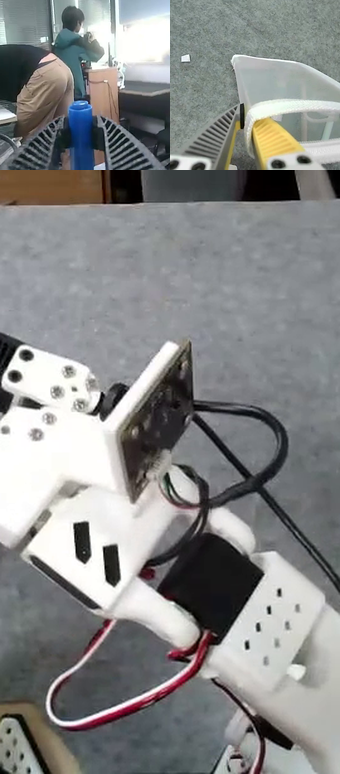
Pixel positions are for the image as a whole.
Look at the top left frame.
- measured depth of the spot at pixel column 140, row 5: 269 centimeters
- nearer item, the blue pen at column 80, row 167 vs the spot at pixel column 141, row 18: the blue pen at column 80, row 167
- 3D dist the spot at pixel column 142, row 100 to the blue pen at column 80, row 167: 212 centimeters
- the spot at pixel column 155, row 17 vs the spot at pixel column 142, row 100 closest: the spot at pixel column 142, row 100
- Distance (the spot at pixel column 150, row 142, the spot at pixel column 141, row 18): 139 centimeters
